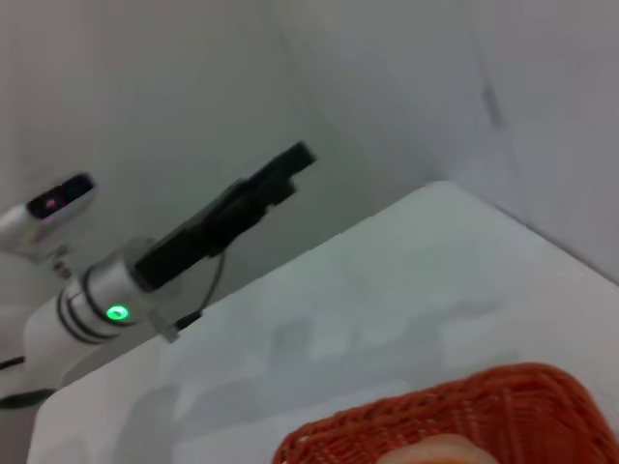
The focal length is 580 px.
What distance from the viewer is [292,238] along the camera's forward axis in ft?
3.698

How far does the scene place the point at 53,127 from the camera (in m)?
0.927

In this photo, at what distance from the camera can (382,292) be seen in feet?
2.320

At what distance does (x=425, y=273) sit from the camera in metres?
0.694

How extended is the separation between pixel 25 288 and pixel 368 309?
65.3 centimetres

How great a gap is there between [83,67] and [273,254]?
46.5 centimetres

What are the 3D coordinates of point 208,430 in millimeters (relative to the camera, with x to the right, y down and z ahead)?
(-122, 223, 666)

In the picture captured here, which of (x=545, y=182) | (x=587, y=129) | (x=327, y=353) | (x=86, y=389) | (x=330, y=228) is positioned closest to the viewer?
(x=587, y=129)

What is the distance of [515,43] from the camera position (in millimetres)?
462

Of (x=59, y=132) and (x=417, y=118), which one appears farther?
(x=59, y=132)

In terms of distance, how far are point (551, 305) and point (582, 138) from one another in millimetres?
170

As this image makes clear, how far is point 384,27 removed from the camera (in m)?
0.657

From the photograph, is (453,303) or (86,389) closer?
(453,303)

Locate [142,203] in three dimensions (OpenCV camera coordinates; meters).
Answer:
(-0.302, -0.052, 1.024)

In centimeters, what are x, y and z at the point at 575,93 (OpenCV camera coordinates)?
(18.9, -10.2, 43.0)

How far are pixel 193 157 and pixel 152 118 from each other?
93 millimetres

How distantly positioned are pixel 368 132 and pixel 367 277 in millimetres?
276

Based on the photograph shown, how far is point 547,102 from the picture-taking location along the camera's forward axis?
18.42 inches

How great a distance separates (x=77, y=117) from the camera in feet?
3.044

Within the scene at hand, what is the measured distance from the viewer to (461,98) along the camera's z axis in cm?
59.6

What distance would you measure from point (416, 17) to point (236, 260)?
65.3cm

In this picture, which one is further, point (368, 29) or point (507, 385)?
point (368, 29)

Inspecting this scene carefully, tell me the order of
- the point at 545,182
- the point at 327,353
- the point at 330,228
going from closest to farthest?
1. the point at 545,182
2. the point at 327,353
3. the point at 330,228
